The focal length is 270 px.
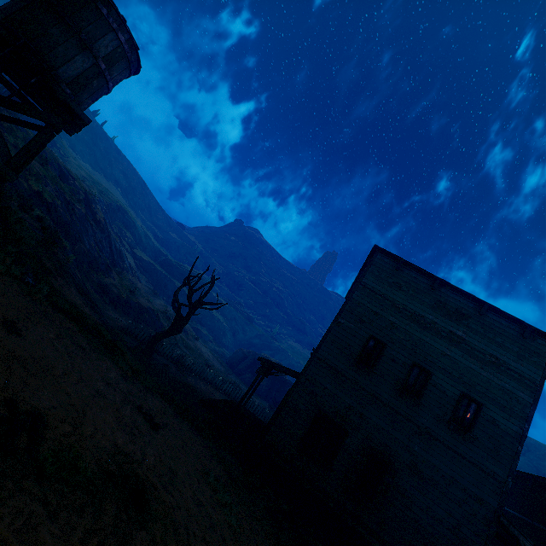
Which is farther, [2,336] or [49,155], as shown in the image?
[49,155]

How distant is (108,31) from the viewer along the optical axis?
7.41 meters

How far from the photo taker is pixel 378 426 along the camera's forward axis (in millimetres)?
10648

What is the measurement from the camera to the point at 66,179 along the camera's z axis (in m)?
25.8

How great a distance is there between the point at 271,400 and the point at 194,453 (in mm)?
32252

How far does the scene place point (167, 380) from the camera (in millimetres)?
14141

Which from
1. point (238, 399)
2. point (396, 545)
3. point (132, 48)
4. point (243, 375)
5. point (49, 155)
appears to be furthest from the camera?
point (243, 375)

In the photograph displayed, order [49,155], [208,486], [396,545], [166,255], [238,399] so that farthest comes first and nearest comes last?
[166,255]
[49,155]
[238,399]
[396,545]
[208,486]

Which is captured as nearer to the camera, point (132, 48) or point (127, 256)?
point (132, 48)

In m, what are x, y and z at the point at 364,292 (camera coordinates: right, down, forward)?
(4.29, 0.90, 12.76)

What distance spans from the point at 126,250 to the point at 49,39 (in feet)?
138

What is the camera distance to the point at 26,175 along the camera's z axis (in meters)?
16.5

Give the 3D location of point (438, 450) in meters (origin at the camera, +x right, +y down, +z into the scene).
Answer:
(6.20, 6.64, 10.20)

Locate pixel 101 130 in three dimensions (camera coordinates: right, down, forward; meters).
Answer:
(-45.14, -37.52, 71.69)

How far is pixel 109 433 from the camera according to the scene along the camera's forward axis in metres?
4.38

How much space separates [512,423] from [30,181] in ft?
88.8

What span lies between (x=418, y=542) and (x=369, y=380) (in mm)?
5172

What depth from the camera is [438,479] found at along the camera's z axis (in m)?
9.85

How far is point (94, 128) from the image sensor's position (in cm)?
6869

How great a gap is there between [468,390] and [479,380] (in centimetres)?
65

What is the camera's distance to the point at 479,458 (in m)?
10.0

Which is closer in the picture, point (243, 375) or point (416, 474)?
point (416, 474)

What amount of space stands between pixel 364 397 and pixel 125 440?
922cm
